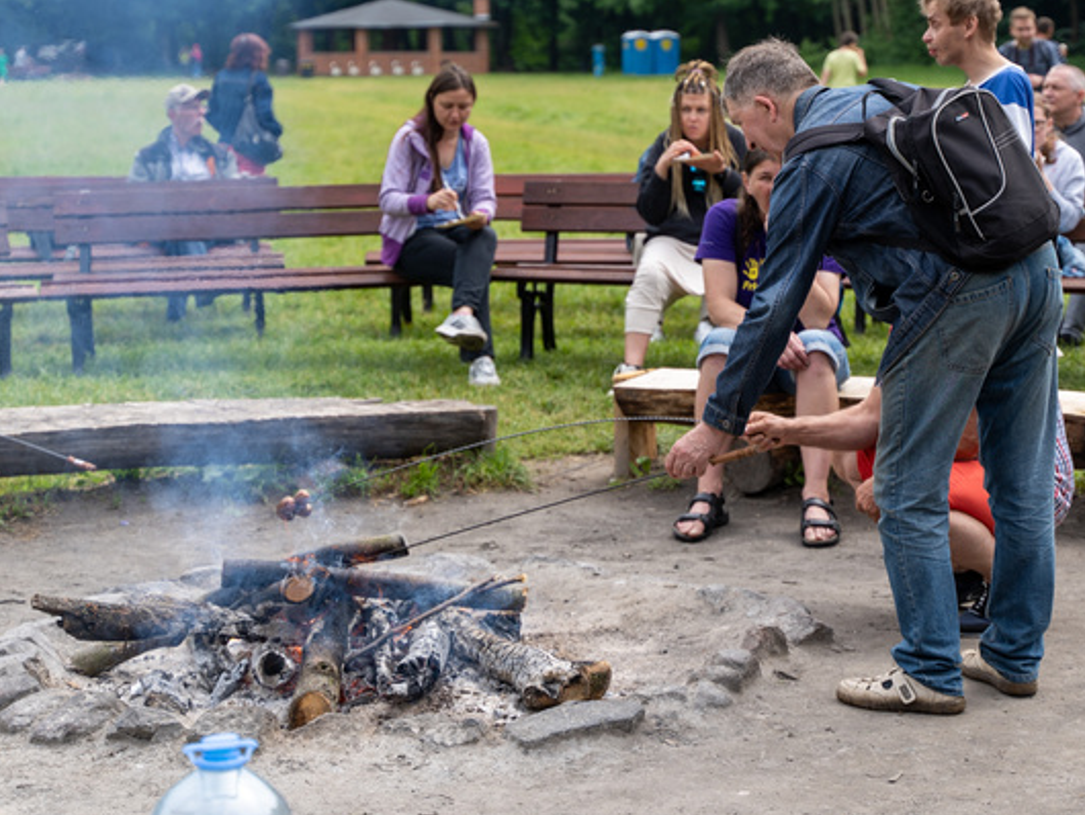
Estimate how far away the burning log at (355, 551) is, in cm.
474.6
